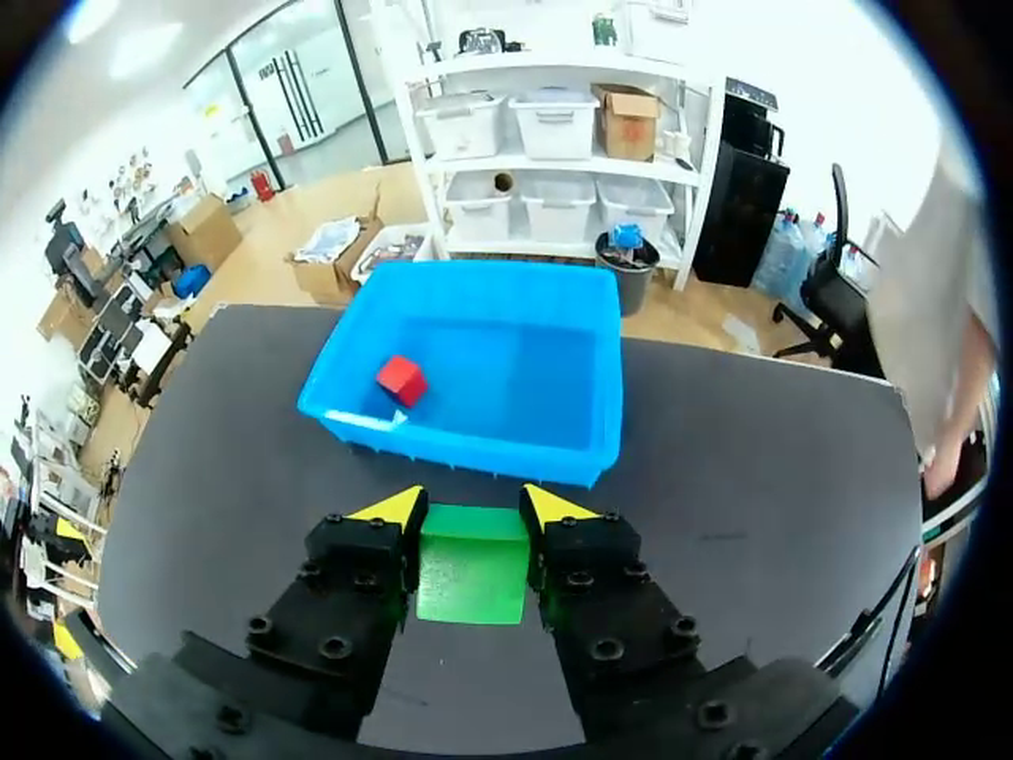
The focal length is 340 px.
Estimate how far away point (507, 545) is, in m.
0.09
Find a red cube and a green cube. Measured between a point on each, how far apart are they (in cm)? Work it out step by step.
Red cube: pixel (399, 379), depth ≈ 27.1 cm
Green cube: pixel (472, 558), depth ≈ 8.8 cm
Offset across the image ≈ 8.3 cm
Depth offset = 27.1 − 8.8 = 18.3 cm
Distance = √(offset across the image² + depth offset²) = √(8.3² + 18.3²) = 20.1 cm
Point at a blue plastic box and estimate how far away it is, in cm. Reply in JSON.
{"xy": [512, 341], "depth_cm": 31.4}
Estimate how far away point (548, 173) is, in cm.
118.3
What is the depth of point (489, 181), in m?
1.25
